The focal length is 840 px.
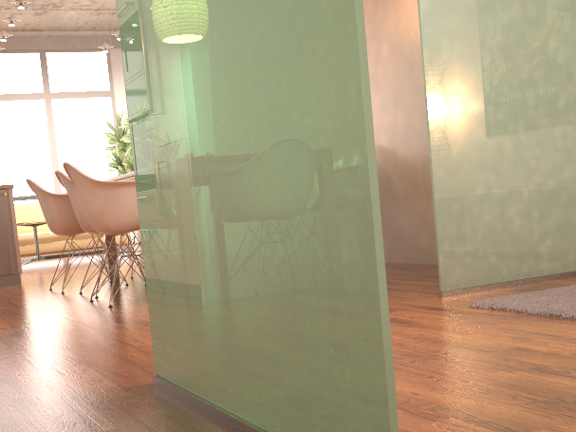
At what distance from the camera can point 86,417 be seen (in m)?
2.11

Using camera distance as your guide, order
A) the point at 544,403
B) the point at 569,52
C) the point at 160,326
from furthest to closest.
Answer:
the point at 569,52, the point at 160,326, the point at 544,403

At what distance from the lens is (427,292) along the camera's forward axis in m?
4.09

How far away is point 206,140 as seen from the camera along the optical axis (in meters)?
1.88

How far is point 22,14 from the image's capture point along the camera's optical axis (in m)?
11.5

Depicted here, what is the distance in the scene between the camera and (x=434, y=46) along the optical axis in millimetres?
3876

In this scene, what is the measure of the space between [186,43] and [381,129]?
4.22 meters

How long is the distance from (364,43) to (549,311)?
207 cm

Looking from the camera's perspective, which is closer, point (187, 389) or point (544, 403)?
point (544, 403)

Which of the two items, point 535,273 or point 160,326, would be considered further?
point 535,273

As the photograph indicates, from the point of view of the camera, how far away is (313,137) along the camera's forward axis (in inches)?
55.9

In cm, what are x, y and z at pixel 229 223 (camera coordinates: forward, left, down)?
(181, 13, 2)

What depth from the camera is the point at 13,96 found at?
40.7 feet

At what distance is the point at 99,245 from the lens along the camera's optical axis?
11047 mm

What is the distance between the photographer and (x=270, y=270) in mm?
1628

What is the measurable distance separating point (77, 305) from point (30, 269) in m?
5.25

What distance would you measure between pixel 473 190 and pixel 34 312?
2.60m

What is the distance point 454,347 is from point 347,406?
4.25ft

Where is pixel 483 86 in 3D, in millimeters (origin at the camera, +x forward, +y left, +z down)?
(3992, -909, -597)

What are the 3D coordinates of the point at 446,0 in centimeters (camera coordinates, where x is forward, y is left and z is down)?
(391, -72, -97)

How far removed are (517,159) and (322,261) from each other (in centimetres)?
285

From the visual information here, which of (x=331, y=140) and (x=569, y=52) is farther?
(x=569, y=52)

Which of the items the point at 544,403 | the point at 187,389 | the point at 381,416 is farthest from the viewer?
the point at 187,389
